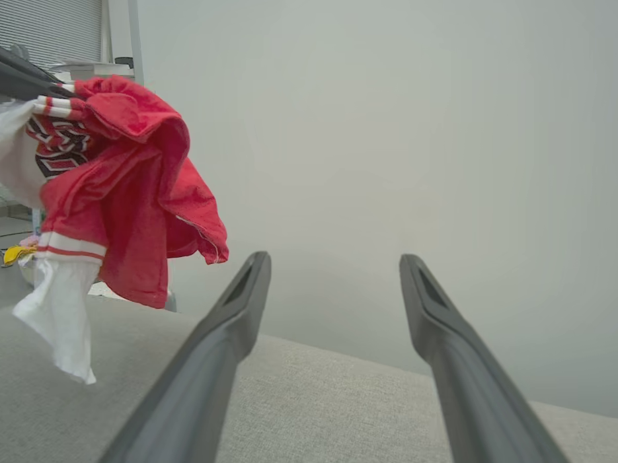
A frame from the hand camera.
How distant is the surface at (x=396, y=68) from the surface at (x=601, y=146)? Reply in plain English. Straight-line distance, the surface at (x=601, y=146) to the surface at (x=396, y=68): 29.8 centimeters.
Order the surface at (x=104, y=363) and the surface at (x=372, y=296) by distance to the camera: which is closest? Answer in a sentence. Of the surface at (x=104, y=363) and the surface at (x=372, y=296), the one in front from the camera's view is the surface at (x=104, y=363).
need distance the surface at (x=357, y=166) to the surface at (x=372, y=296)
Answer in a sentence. From the surface at (x=357, y=166) to the surface at (x=372, y=296) it is 23.8 centimeters.
